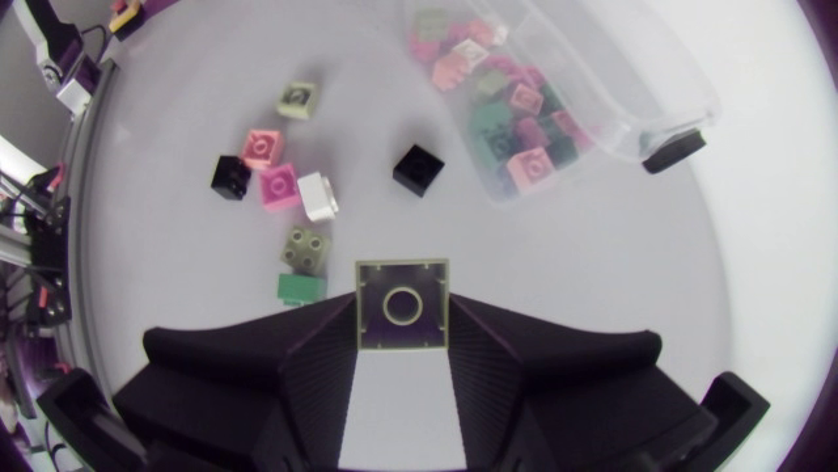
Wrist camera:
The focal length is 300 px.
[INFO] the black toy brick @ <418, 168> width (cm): 3.1
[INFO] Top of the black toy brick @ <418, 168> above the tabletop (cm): 2.3
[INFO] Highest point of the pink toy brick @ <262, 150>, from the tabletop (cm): 2.2
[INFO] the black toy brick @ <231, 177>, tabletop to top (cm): 3.1
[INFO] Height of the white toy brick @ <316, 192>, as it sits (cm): 3.0
